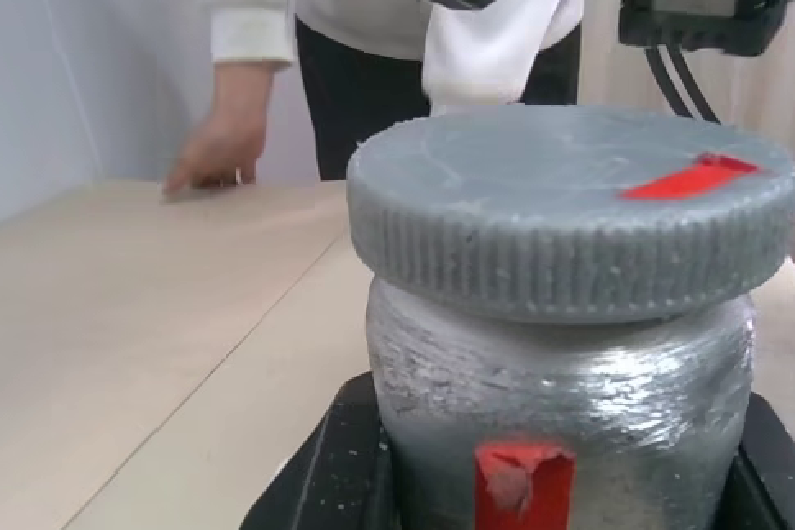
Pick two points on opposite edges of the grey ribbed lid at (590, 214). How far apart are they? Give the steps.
Actual span ≈ 4.2 cm
Opposite edges: (349, 210), (793, 219)
Span in pixels = √((793 - 349)² + (219 - 210)²) = 444 px
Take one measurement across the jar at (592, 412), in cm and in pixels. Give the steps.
Actual span ≈ 3.8 cm
Opposite edges: (381, 406), (743, 417)
Span in pixels = √((743 - 381)² + (417 - 406)²) = 362 px
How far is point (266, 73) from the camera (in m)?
0.671
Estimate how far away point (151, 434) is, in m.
0.350
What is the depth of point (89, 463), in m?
0.332
